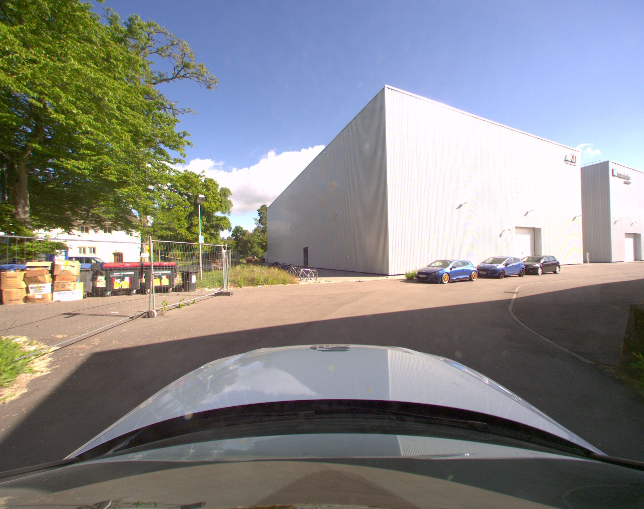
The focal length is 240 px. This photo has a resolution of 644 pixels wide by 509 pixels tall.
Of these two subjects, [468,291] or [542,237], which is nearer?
[468,291]

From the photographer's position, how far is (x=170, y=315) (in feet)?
21.5

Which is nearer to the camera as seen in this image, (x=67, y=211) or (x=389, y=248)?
(x=67, y=211)

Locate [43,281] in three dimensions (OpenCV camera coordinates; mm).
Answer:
(-10531, 1052, 8969)

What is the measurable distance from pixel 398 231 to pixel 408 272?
394 cm

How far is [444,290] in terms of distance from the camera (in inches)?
431

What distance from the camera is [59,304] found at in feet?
26.9

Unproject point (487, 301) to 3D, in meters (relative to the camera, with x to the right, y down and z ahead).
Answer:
(5.63, 1.68, 8.42)

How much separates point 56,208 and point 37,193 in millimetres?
1096

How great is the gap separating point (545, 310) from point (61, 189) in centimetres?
2046

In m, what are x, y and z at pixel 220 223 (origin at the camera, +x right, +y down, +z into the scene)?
(-20.34, -5.58, 46.30)

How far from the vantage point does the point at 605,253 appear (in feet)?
114

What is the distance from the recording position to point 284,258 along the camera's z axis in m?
47.0

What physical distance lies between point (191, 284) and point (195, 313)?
218 inches

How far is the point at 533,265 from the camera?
18.2 metres

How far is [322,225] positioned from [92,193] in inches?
819

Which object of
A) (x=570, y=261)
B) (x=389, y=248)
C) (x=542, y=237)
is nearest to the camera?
(x=389, y=248)

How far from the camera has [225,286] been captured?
11163 millimetres

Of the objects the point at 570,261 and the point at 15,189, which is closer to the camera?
the point at 15,189

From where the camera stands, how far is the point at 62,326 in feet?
18.8

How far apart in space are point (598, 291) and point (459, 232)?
12341 mm

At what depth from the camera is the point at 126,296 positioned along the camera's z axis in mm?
10153

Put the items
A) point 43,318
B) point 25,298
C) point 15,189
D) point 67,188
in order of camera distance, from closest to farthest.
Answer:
1. point 43,318
2. point 25,298
3. point 15,189
4. point 67,188
